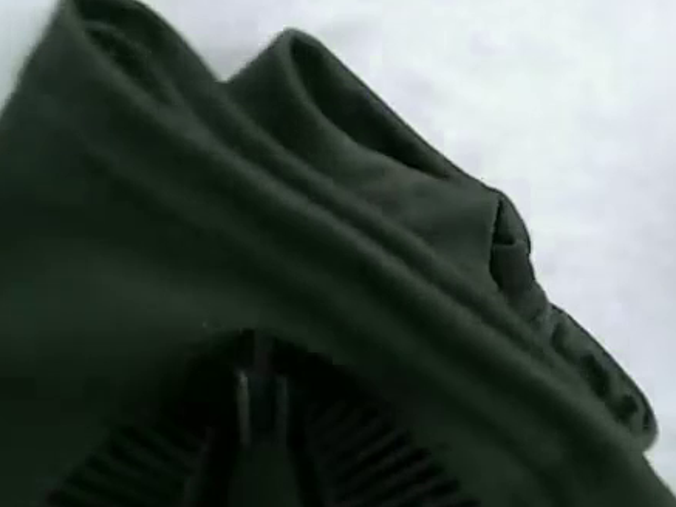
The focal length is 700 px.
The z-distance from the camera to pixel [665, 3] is 151 millimetres.
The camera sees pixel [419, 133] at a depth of 159 millimetres.
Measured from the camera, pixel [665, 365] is 172 millimetres away.
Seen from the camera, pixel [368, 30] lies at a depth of 153 millimetres.
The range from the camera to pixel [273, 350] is 125 millimetres.
